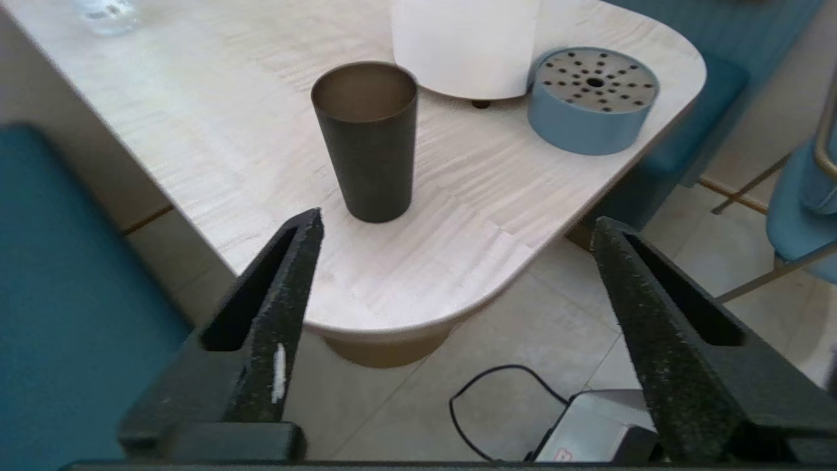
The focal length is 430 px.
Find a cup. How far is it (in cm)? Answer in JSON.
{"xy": [364, 93], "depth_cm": 36.0}
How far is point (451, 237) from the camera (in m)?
0.41
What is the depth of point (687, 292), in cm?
10.0
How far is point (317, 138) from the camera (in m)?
0.50
